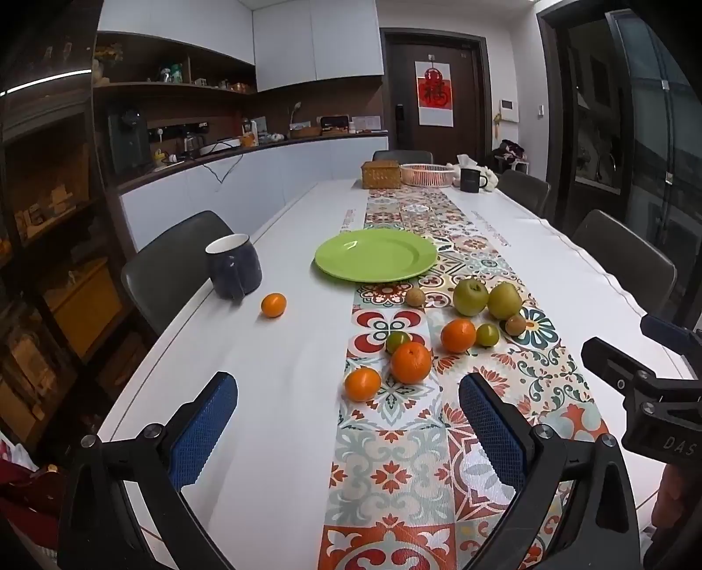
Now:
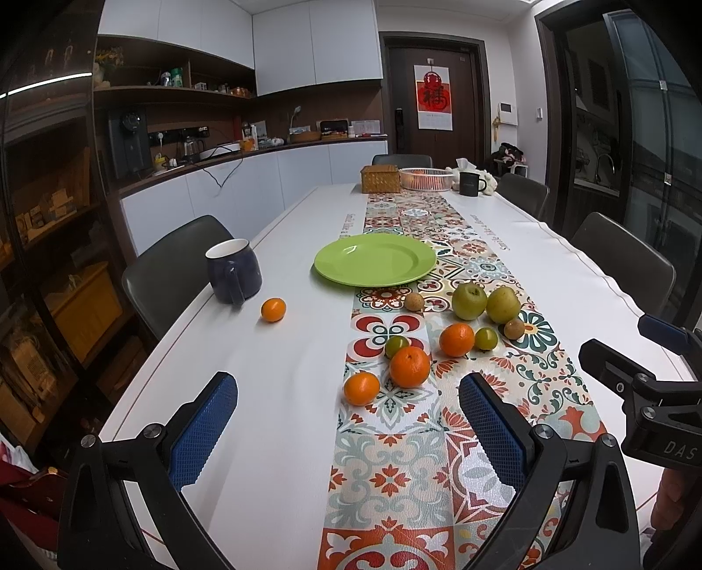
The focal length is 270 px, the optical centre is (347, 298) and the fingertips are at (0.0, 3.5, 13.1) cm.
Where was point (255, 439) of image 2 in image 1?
[255, 436]
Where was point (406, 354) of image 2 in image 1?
[407, 349]
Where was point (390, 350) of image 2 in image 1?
[391, 346]
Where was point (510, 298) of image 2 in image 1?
[511, 295]
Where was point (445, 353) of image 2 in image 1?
[446, 348]
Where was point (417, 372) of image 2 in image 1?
[419, 367]
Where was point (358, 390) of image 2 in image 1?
[359, 385]
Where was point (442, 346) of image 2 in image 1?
[444, 342]
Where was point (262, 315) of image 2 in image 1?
[262, 310]
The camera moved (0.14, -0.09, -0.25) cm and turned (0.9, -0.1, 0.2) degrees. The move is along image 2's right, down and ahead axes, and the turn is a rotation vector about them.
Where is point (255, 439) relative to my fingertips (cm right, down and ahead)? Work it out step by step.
Same point in image 1: (255, 436)
Lens distortion: too large to triangulate
Depth by eye: about 22.0 cm
Right of the camera: about -8.7 cm
Down from the camera: about 13.3 cm
Offset = (right, down, depth) - fingertips = (-8.7, 13.3, 22.0) - (0.0, 3.5, 13.1) = (-8.7, 9.8, 8.9) cm
Is that point where the fingertips would close? no
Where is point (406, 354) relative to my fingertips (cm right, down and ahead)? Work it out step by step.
Same point in image 1: (407, 349)
Lens distortion: small
Without the rotation = (407, 349) rotated by (-0.9, 0.1, -0.2) degrees = (408, 353)
Disparity in x = 408 - 406 = 2 px, too small to triangulate
Depth by eye: about 25.5 cm
Right of the camera: about 5.7 cm
Down from the camera: about 5.5 cm
Offset = (right, down, depth) - fingertips = (5.7, 5.5, 25.5) - (0.0, 3.5, 13.1) = (5.7, 2.0, 12.4) cm
Is that point where the fingertips would close? no
